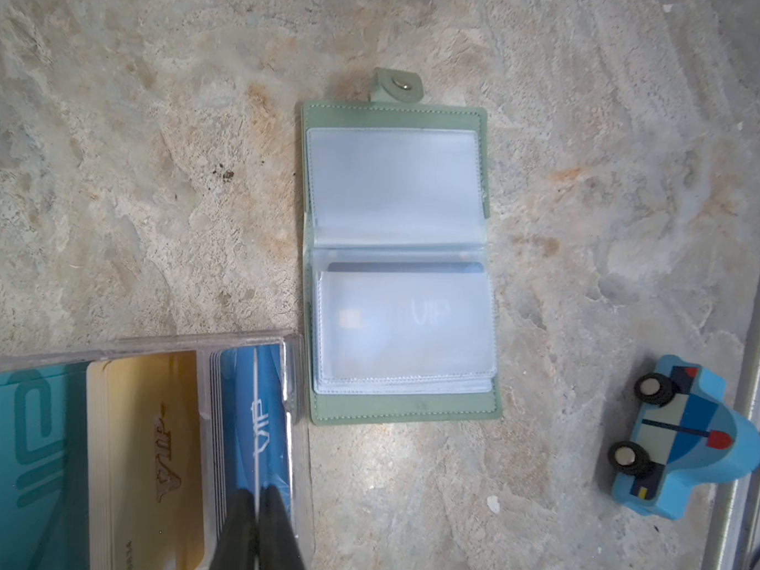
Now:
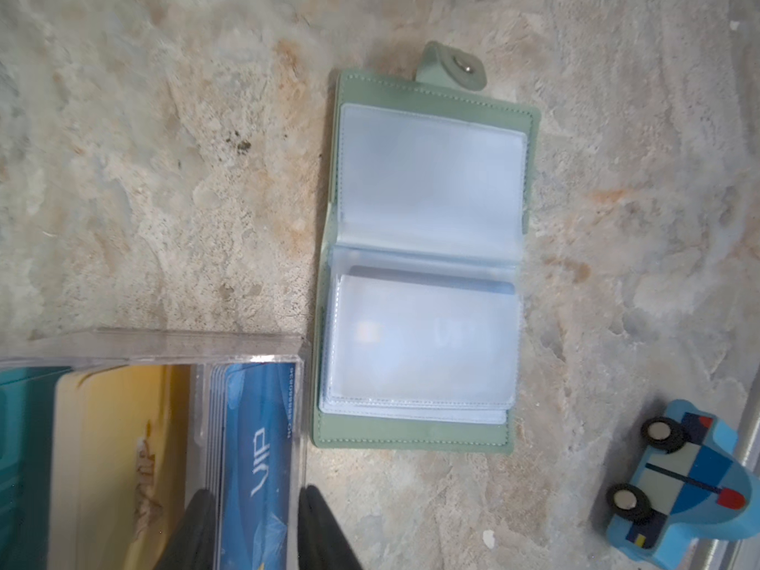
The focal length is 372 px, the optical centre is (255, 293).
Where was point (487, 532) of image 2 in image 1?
[491, 498]
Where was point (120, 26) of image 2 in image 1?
[120, 94]
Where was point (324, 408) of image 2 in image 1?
[319, 389]
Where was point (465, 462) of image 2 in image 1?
[460, 432]
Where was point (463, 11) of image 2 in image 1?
[406, 37]
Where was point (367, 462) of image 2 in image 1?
[366, 438]
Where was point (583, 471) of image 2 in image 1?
[580, 432]
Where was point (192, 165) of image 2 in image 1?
[187, 196]
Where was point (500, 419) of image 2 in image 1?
[486, 388]
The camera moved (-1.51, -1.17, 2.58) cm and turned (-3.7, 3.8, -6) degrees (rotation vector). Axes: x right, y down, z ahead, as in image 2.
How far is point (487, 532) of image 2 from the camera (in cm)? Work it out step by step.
In image 1: (491, 498)
Lens distortion: small, but non-square pixels can throw off triangulation
Estimated depth ~ 18.7 cm
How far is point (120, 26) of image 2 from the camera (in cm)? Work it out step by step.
In image 1: (120, 94)
Lens distortion: small, but non-square pixels can throw off triangulation
Estimated depth ~ 15.5 cm
